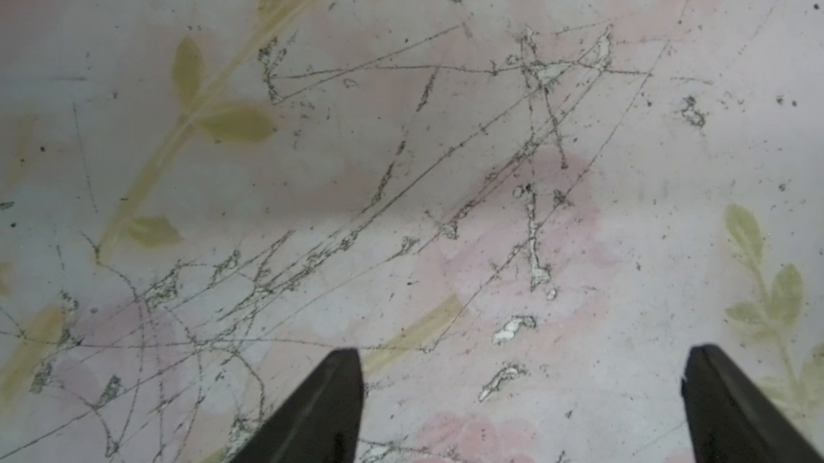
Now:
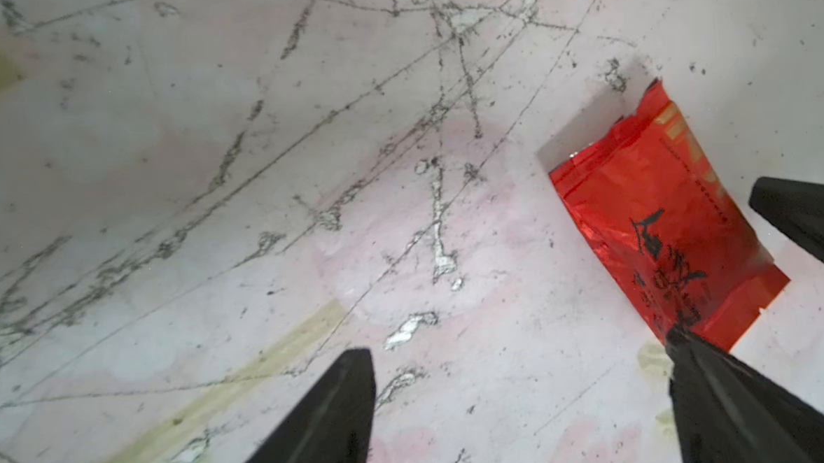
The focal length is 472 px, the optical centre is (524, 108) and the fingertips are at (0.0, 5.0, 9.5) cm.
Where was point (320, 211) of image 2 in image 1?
[443, 223]
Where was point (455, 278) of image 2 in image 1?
[549, 288]
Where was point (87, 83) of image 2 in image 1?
[307, 132]
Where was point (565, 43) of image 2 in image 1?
[639, 85]
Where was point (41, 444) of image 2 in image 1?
[273, 370]
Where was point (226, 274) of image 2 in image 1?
[381, 266]
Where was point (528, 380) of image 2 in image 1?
[624, 397]
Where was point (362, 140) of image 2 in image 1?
[472, 170]
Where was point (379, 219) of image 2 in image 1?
[486, 232]
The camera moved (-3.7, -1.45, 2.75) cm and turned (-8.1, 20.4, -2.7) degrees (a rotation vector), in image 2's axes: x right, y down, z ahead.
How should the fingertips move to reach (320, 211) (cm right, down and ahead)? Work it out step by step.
In image 1: (443, 223)
Lens distortion: small
With the camera's turn undone = (443, 223) rotated by (8.1, -20.4, 2.7) degrees = (250, 156)
Disparity in x = 250 - 320 = -70 px
Pixels from centre = 250 - 524 = -274 px
Depth = (focal length × move right - pixels from centre × move ahead) / disparity = (472 × (-3.7) - (-274) × 2.75) / (-70) = (-1746.4 - (-753.5)) / (-70) = -992.9 / (-70) = 14.2 cm
Right of the camera ≈ -6.1 cm
Down from the camera ≈ 2.9 cm
From the fingertips = (right, down, depth) - fingertips = (-6.1, 2.9, 14.2) - (0.0, 5.0, 9.5) = (-6.1, -2.1, 4.7) cm
Between the fingers? no
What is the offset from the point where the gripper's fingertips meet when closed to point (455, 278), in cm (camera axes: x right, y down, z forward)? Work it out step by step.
In image 1: (549, 288)
Lens distortion: small
With the camera's turn undone = (549, 288) rotated by (8.1, -20.4, 2.7) degrees = (372, 218)
Disparity in x = 372 - 455 = -83 px
Pixels from centre = 372 - 524 = -152 px
Depth = (focal length × move right - pixels from centre × move ahead) / disparity = (472 × (-3.7) - (-152) × 2.75) / (-83) = (-1746.4 - (-418)) / (-83) = -1328.4 / (-83) = 16.0 cm
Right of the camera ≈ -2.3 cm
Down from the camera ≈ 5.4 cm
From the fingertips = (right, down, depth) - fingertips = (-2.3, 5.4, 16.0) - (0.0, 5.0, 9.5) = (-2.3, 0.4, 6.5) cm
Between the fingers? no
